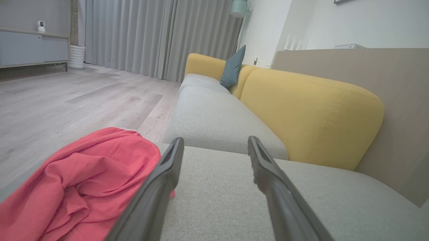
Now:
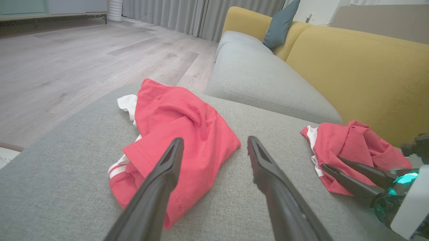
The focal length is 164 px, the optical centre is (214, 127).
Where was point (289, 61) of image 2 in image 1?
[243, 99]
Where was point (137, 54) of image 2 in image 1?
[98, 100]
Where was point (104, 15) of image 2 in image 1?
[65, 63]
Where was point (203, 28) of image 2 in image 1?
[167, 71]
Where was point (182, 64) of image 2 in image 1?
[145, 106]
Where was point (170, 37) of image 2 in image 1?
[134, 81]
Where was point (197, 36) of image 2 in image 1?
[162, 78]
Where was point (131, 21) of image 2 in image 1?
[94, 67]
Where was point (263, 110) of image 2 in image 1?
[209, 152]
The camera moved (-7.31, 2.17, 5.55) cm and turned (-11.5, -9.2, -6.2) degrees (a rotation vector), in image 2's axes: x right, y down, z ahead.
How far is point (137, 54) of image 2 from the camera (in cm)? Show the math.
In image 1: (98, 100)
Lens distortion: small
Without the rotation = (98, 100) rotated by (11.5, 9.2, 6.2) degrees = (133, 58)
Disparity in x = 133 - 137 = -4 px, too small to triangulate
Depth ≈ 163.9 cm
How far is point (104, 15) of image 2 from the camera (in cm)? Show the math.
In image 1: (65, 63)
Lens distortion: too large to triangulate
Depth ≈ 233.2 cm
